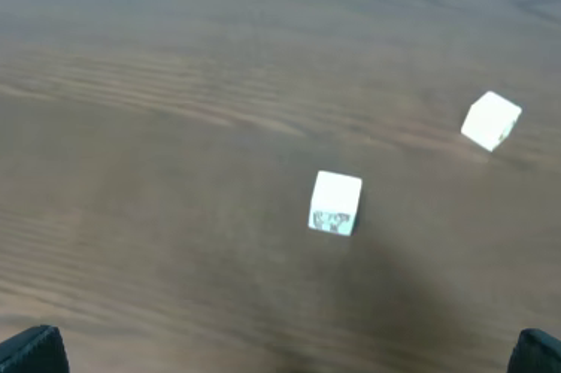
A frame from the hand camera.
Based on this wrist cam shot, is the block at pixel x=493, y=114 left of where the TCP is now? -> no
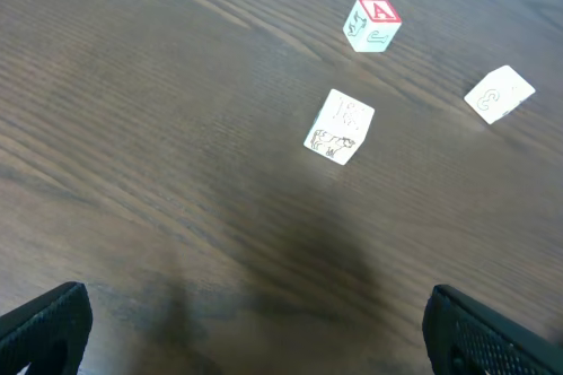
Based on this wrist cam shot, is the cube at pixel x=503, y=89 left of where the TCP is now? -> no
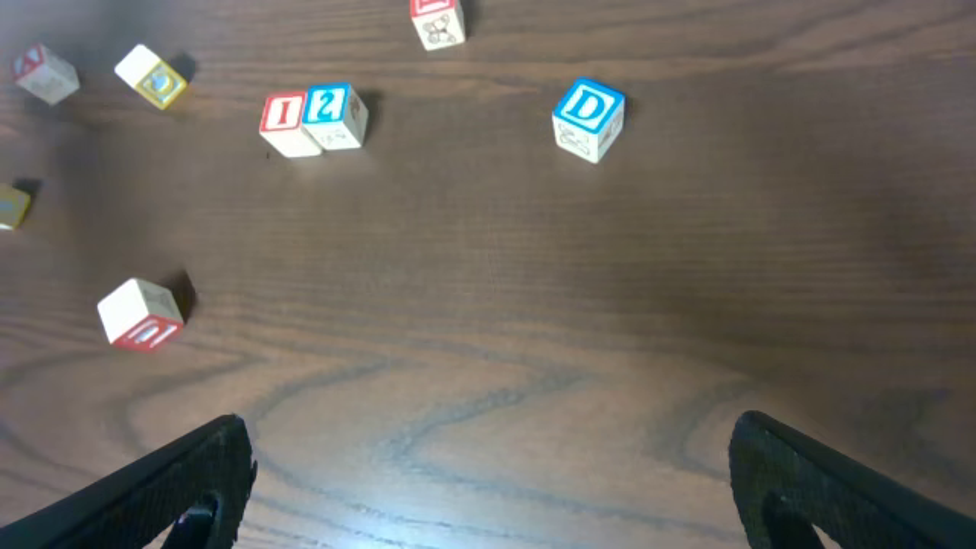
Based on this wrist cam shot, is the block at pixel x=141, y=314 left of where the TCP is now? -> yes
